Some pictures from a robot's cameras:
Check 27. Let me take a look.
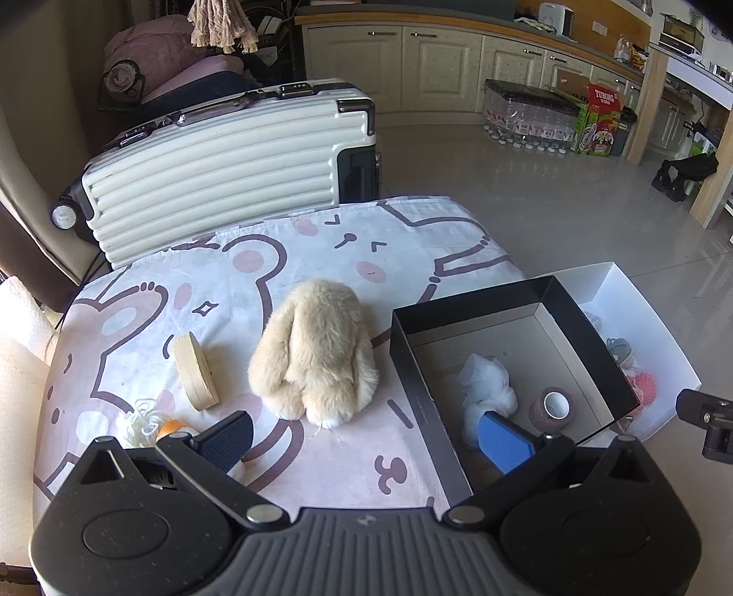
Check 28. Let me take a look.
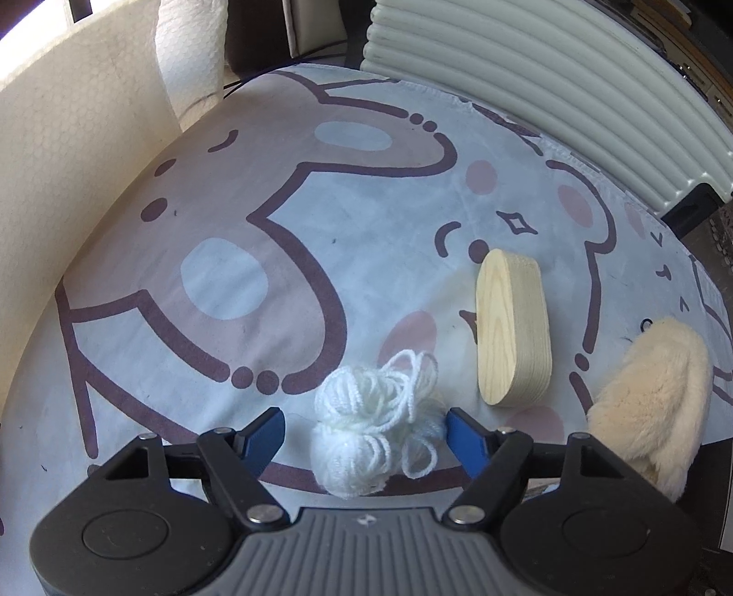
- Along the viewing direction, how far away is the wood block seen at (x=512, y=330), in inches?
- 6.4 inches from the camera.
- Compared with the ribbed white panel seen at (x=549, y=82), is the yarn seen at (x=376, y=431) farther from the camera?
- Nope.
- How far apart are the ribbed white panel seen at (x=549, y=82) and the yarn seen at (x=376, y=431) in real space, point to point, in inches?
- roughly 14.5 inches
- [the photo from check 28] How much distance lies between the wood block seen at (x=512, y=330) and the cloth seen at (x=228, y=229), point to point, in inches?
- I'd say 7.4 inches.
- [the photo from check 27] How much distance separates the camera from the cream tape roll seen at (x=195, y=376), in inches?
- About 12.2 inches from the camera.
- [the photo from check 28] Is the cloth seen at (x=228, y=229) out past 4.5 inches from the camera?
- Yep.
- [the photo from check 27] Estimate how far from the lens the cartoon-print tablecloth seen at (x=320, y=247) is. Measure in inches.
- Approximately 19.0 inches.
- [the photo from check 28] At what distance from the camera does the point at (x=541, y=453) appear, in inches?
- That's 3.5 inches.
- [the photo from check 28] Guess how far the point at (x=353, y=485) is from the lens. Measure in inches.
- I'd say 5.0 inches.
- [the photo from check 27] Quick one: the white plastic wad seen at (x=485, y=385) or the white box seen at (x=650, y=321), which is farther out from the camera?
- My answer is the white box.
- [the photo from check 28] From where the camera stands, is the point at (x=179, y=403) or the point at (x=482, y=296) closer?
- The point at (x=179, y=403).
